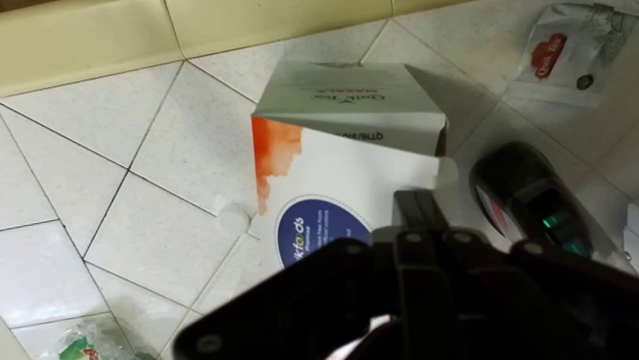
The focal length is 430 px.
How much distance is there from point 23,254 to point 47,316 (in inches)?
2.98

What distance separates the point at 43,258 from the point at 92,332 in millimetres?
84

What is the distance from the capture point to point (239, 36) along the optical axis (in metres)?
0.308

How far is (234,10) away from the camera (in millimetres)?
300

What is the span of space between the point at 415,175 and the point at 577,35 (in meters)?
0.216

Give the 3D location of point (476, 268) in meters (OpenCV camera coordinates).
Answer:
(0.039, 0.022, 0.106)

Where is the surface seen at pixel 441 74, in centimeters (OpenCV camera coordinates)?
(9.3, -8.1, 32.3)

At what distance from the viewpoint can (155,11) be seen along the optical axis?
0.300 m

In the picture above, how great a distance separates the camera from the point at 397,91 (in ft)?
0.788

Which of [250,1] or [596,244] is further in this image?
[250,1]

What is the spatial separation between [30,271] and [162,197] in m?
0.156

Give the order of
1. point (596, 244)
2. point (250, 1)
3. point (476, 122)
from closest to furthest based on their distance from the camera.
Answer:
point (596, 244) → point (250, 1) → point (476, 122)

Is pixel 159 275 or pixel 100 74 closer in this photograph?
pixel 100 74

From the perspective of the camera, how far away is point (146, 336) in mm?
447

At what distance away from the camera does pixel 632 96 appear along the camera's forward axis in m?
0.330

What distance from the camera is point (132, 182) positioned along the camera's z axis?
366 millimetres

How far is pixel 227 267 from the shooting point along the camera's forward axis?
0.406 meters

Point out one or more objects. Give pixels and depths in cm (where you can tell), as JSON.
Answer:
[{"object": "black cap", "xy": [527, 191], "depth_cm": 28.2}, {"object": "silver Quik Tea sachet", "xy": [568, 56], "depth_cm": 30.9}, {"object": "open tea box", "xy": [330, 167]}, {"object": "clear plastic wrapper", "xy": [108, 354]}]
